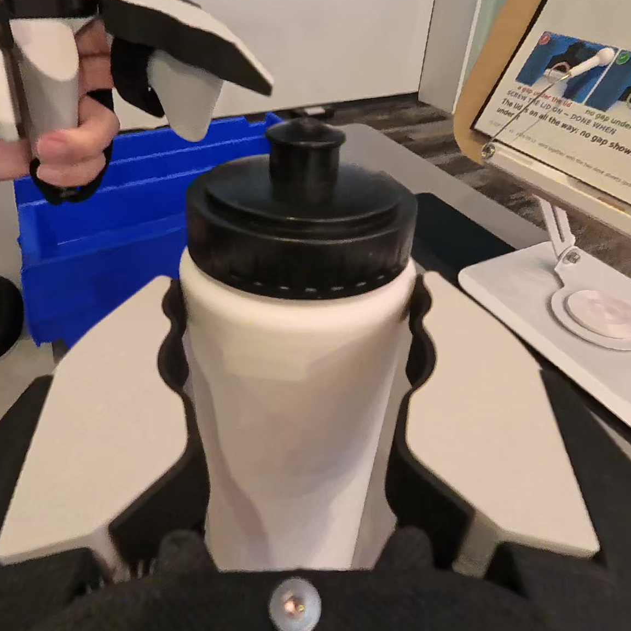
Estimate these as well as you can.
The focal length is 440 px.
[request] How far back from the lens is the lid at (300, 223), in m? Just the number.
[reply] 0.101
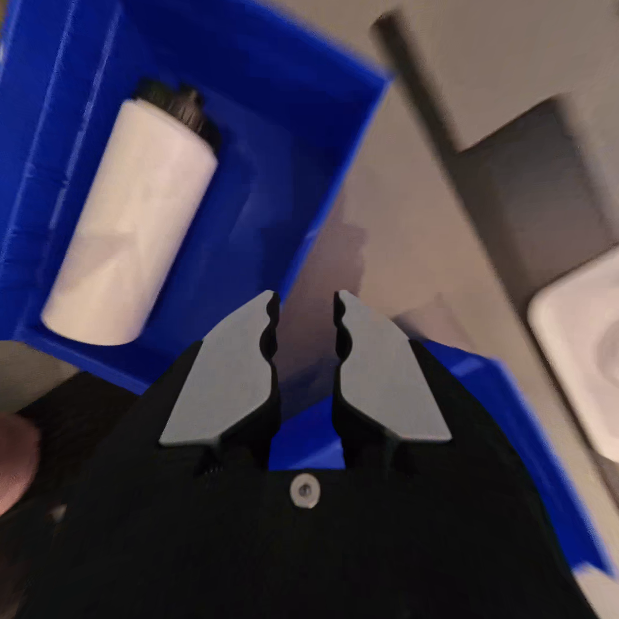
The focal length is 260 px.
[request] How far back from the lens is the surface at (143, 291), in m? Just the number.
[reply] 0.228
